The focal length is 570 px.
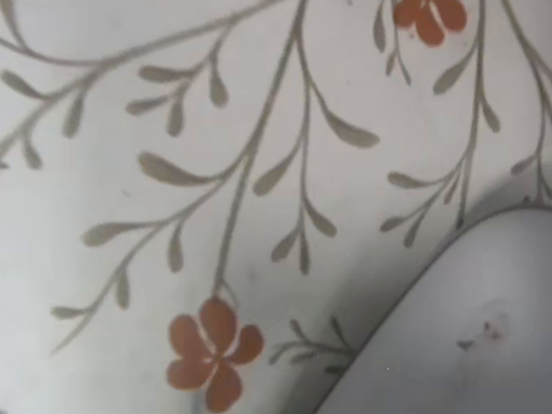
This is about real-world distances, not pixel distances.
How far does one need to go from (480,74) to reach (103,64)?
0.071m

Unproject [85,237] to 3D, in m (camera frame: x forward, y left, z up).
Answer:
(0.118, 0.033, -0.005)

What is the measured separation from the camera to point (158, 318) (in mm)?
118

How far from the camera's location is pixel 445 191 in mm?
110

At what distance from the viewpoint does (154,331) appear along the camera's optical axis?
4.67 inches

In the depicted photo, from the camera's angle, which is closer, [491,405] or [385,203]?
[491,405]

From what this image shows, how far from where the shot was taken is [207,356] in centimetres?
11.8

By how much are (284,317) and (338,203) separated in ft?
0.075

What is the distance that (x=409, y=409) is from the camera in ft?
0.295

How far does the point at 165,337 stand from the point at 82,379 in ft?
0.053

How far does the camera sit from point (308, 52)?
0.361 feet

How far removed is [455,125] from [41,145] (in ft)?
0.251

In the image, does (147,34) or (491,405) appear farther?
(147,34)

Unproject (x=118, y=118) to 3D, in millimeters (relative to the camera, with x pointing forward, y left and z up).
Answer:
(115, 27, 16)

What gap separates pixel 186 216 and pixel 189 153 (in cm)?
1.1

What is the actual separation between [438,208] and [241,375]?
4.9 cm

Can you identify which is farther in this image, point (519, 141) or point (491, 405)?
point (519, 141)

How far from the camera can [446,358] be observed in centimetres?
8.8

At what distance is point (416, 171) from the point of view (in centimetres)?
11.0

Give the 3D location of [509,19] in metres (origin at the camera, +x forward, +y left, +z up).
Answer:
(0.105, -0.046, 0.035)

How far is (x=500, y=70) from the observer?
10.6cm
